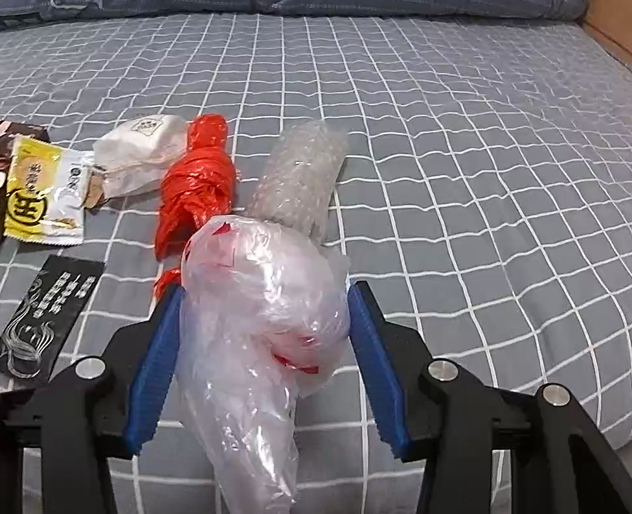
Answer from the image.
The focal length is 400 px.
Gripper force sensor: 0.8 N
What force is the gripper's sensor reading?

The gripper force sensor reads 0.8 N.

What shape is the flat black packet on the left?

It is rectangular.

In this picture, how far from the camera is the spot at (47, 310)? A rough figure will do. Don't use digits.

two hundred forty-four millimetres

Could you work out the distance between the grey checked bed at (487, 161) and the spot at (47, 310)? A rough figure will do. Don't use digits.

four hundred fifty-five millimetres

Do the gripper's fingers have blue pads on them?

Yes, they do.

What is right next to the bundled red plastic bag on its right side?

A roll of clear bubble wrap is next to it.

